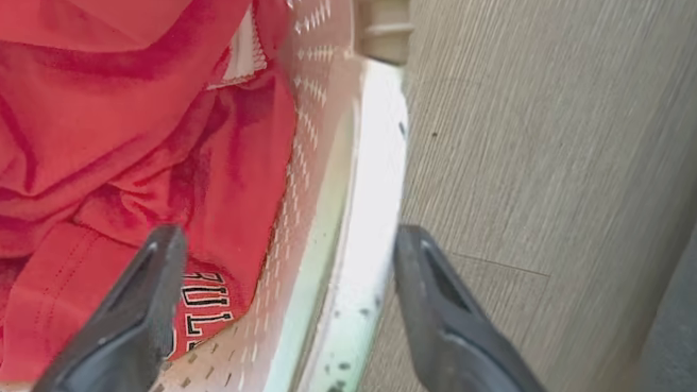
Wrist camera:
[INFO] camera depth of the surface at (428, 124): 260 millimetres.
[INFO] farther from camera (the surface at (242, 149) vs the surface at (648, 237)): The surface at (648, 237).
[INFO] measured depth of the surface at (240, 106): 189 millimetres.
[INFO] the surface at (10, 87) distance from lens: 160 millimetres.
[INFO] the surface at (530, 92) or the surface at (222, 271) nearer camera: The surface at (222, 271).
